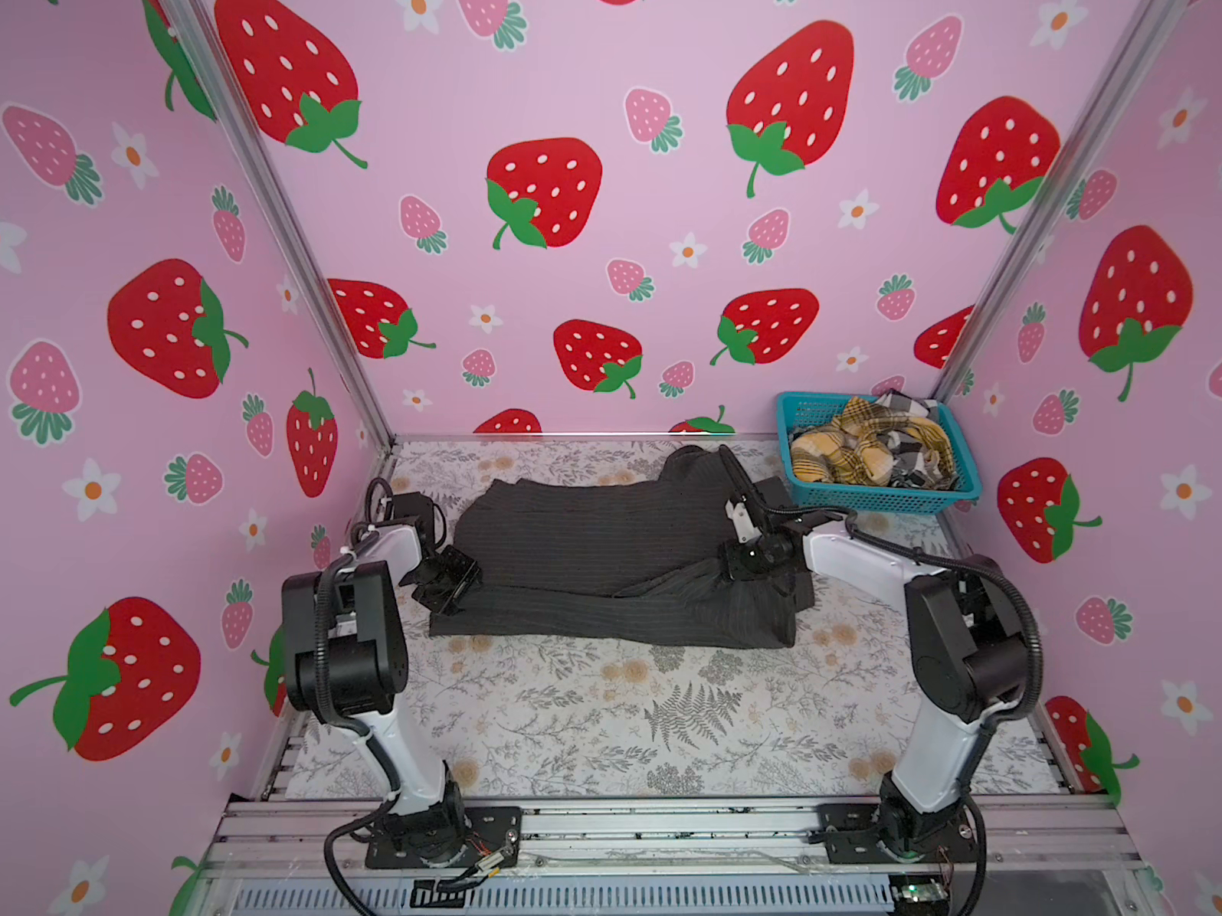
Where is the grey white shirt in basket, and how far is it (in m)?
(912, 466), 1.007 m
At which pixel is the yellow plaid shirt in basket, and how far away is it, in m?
(846, 450), 1.073 m
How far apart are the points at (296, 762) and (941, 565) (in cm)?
89.7
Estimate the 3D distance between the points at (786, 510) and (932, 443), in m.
0.494
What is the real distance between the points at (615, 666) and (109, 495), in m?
0.682
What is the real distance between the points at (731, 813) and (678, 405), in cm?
76.4
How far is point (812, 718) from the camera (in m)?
0.857
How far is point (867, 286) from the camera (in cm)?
100.8
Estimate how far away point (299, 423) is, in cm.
95.5
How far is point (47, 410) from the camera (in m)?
0.539
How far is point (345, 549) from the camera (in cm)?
56.6
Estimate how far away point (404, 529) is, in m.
0.703
